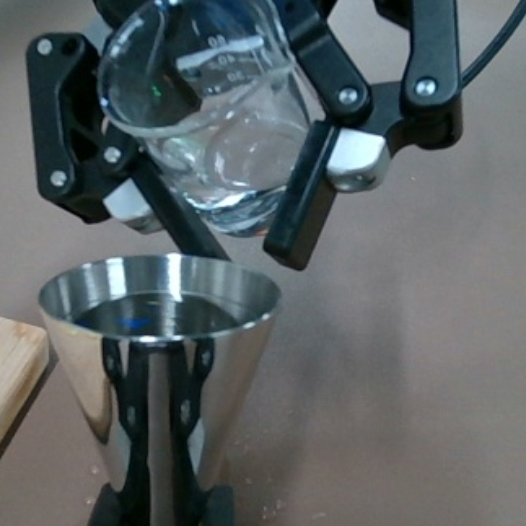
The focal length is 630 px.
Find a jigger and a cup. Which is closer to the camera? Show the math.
Jigger: pixel (158, 419), depth ≈ 10.5 cm
Cup: pixel (197, 74), depth ≈ 17.6 cm
Depths: 10.5 < 17.6
Answer: jigger
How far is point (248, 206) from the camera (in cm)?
19.7
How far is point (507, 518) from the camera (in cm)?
24.0
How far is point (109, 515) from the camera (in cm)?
14.3
